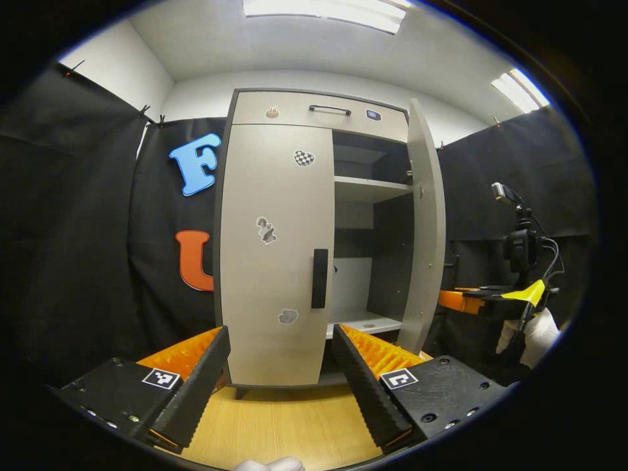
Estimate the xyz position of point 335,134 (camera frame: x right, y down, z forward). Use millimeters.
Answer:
(65, -299, 491)

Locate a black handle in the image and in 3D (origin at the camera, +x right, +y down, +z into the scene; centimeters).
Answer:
(320,278), at (1.4, 10.1, 42.6)

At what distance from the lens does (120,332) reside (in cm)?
47.6

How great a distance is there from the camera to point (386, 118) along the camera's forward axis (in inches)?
19.95

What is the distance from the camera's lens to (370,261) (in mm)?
771

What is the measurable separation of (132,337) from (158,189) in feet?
2.519

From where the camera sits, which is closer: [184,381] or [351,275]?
[184,381]

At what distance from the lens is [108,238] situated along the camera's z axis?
0.503 m

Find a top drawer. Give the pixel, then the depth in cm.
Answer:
(328, 114), 46.3 cm

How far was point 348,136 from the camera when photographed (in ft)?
1.637

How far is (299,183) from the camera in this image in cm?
43.9

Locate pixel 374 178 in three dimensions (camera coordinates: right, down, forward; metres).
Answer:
(0.230, -0.238, 0.736)

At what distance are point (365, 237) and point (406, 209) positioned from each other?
24.2cm

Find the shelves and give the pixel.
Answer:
(371, 190)

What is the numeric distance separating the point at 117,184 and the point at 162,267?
45.9cm

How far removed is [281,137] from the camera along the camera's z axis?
433 mm

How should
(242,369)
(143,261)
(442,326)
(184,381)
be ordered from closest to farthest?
(184,381) → (242,369) → (143,261) → (442,326)

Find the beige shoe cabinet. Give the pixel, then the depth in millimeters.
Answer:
(276, 196), 427 millimeters

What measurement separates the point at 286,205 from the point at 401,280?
409 mm

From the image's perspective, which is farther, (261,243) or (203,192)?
(203,192)

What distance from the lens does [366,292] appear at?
30.19 inches
